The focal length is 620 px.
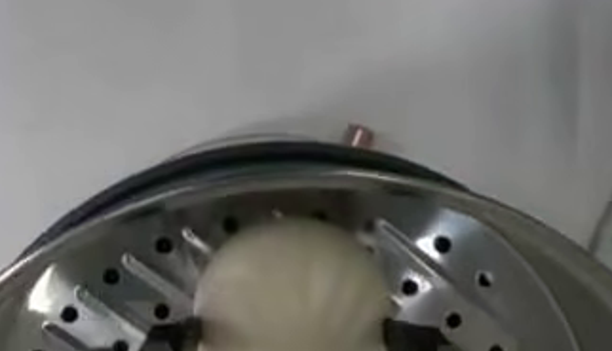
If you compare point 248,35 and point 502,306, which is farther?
point 248,35

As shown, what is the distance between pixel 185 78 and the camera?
38.4cm

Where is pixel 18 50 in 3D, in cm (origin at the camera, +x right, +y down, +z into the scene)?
(-17.5, -7.6, 36.7)

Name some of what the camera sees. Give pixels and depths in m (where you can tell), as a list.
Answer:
- creamy-white baozi (291, 300)
- perforated tray (485, 281): 0.271 m

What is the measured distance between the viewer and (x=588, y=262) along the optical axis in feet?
0.639

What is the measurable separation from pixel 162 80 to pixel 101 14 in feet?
0.176

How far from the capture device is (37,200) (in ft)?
1.245

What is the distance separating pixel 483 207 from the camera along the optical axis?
19.0cm

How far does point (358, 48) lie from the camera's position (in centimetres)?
39.7

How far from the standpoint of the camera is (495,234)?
258 mm

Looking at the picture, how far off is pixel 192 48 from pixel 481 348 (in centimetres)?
23.9

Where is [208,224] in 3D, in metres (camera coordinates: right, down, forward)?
(-0.039, 0.020, 0.245)

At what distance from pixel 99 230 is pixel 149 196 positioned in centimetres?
1.8

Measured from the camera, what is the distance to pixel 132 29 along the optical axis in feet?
1.233

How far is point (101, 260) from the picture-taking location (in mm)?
240

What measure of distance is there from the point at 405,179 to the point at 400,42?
0.760ft

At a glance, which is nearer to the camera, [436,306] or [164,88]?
[436,306]

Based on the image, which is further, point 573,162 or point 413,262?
point 573,162
